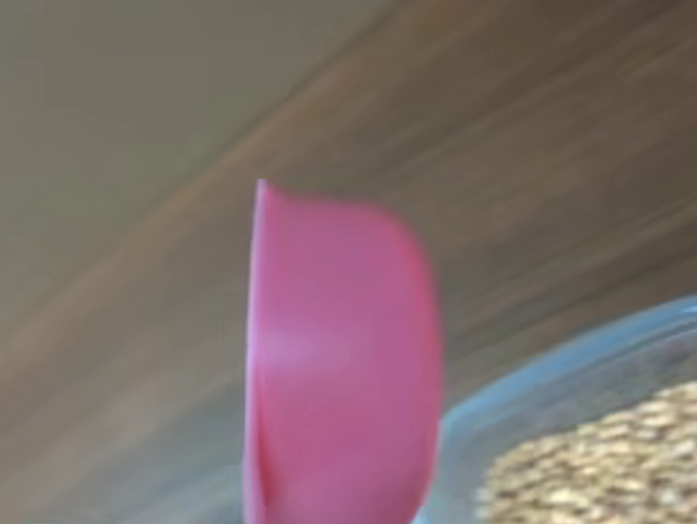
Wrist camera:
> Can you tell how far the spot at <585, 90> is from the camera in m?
0.424 m
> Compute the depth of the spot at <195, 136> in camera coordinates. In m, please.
0.588 m
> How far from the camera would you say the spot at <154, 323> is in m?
0.600 m
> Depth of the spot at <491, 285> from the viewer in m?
0.424 m
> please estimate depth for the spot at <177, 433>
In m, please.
0.546 m
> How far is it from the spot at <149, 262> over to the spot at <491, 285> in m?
0.305 m
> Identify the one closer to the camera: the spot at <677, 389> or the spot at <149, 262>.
The spot at <677, 389>
